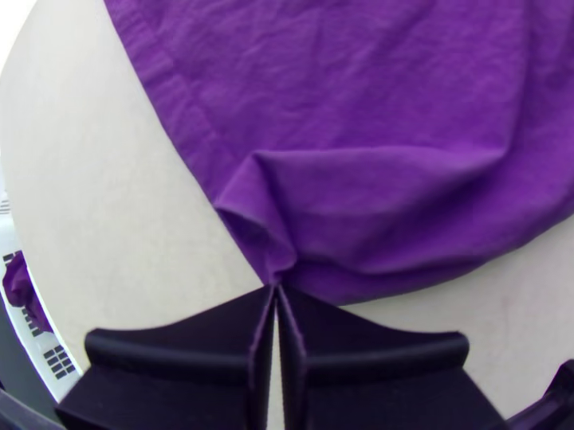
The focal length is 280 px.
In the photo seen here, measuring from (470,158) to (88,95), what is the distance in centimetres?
23.2

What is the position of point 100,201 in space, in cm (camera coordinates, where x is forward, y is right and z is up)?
(15.9, -12.9, 1.0)

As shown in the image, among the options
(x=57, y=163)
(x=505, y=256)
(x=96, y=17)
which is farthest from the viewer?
(x=57, y=163)

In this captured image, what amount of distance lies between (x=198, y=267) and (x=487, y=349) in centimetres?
16.9

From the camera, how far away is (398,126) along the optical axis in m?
0.10

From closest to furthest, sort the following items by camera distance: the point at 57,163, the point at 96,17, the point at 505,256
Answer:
the point at 505,256 < the point at 96,17 < the point at 57,163

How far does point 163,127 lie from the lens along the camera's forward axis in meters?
0.13

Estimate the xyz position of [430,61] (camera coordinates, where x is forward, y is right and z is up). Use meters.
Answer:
(0.091, 0.061, 0.064)

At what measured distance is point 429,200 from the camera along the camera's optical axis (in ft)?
0.32

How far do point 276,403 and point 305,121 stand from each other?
0.17 metres

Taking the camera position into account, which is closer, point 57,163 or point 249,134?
point 249,134

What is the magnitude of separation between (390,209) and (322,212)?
2.6 cm

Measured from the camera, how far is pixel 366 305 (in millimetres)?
122

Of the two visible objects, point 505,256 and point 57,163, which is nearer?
point 505,256

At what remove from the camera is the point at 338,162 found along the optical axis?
0.10 m

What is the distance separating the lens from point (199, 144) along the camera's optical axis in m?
0.12

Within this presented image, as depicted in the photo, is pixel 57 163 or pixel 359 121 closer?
pixel 359 121

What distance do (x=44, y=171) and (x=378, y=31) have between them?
284mm

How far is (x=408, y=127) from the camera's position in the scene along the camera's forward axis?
0.327ft

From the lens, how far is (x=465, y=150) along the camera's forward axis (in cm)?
9.2

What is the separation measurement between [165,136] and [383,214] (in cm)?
11.5

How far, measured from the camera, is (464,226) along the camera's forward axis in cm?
9.6

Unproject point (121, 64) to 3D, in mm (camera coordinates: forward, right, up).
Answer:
(135, -106, 99)
